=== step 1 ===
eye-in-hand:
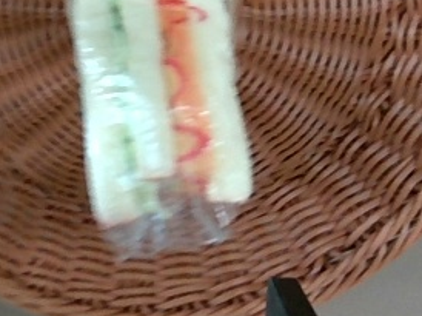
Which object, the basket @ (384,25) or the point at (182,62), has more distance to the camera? the basket @ (384,25)
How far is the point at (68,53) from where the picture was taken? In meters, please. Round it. 0.27 metres
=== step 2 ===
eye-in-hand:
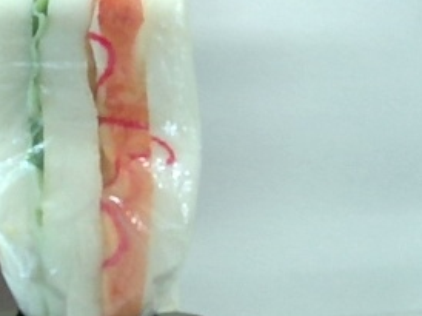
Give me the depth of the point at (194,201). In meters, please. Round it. 0.13 metres
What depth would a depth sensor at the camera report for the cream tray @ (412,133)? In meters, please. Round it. 0.40 metres
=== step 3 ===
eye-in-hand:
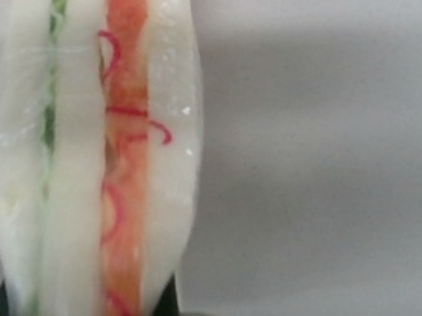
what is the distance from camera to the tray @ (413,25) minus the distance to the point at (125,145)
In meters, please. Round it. 0.10 metres
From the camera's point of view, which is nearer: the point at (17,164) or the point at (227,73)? the point at (17,164)
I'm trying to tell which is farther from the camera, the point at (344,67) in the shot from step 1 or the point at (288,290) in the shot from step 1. the point at (344,67) in the shot from step 1
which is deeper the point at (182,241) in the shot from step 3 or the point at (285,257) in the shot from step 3 the point at (285,257) in the shot from step 3
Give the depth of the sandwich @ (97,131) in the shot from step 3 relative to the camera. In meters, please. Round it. 0.13 metres
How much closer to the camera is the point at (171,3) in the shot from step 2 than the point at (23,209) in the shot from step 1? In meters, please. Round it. 0.16 metres
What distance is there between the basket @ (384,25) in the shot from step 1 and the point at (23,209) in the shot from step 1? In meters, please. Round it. 0.19 metres
